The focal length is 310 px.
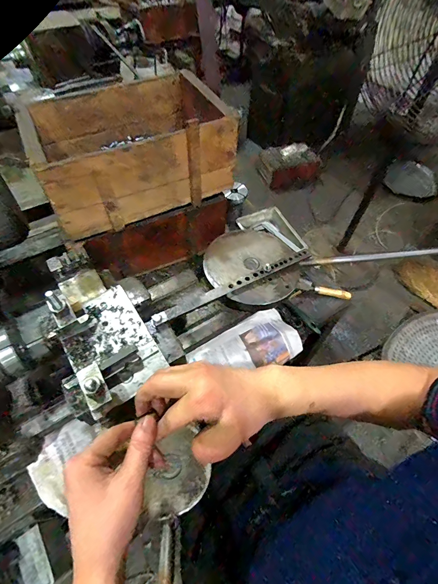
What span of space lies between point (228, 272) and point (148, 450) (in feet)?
1.230

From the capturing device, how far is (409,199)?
1925mm

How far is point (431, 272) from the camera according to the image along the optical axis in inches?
65.78

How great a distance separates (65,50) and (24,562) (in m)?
1.345

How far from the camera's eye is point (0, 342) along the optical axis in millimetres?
383

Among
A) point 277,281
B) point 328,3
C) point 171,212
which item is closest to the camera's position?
point 277,281

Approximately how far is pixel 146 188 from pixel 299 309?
0.419m

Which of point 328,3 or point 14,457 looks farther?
point 328,3

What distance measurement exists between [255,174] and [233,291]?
1.914 metres

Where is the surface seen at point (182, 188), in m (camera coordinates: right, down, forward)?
(-0.072, -0.207, 0.617)

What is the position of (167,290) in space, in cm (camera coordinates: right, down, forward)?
(-9.9, -0.2, 58.9)

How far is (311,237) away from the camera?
2.021 m

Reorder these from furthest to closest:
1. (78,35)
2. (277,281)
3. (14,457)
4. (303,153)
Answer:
(303,153)
(78,35)
(277,281)
(14,457)

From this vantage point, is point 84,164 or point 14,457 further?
point 84,164

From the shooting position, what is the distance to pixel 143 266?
721 millimetres

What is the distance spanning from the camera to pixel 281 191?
226.4 cm

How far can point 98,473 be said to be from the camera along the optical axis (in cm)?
25.4

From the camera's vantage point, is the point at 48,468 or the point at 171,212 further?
the point at 171,212

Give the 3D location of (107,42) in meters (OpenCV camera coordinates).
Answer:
(-0.377, -0.842, 1.036)

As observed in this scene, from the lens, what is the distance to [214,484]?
1.563ft

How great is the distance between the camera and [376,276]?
67.42 inches

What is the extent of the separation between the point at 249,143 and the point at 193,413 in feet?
7.539

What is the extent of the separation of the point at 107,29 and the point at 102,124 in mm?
677
